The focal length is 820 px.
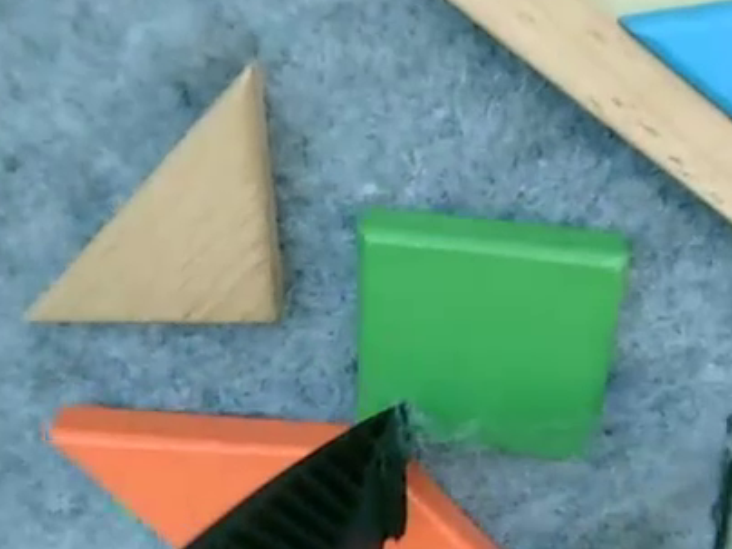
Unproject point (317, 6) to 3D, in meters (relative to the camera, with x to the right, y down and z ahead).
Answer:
(-0.006, -0.033, 0.102)

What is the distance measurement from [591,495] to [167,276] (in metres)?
0.075

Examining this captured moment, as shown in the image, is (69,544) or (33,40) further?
(69,544)

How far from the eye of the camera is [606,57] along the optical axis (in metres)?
0.092

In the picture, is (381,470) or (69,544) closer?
(381,470)

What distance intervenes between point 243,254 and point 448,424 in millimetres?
38

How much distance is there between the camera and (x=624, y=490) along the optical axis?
0.129 meters

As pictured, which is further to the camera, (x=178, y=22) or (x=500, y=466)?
(x=500, y=466)

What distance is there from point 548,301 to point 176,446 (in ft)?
0.190

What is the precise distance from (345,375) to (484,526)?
0.118ft

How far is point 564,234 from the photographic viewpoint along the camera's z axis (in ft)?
0.349

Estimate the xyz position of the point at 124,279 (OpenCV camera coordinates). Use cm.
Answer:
(-3.1, 0.1, 11.1)

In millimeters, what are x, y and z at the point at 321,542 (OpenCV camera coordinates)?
(-5, 32, 97)

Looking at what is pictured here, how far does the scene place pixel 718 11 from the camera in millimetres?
90

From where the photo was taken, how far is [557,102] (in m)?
0.104

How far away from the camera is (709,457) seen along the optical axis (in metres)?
0.125

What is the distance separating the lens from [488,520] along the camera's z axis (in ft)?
0.438

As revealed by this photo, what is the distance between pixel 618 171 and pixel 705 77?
0.018 metres

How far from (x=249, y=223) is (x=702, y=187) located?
57 millimetres

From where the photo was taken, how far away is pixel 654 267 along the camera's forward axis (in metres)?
0.112

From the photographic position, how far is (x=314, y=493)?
103 mm
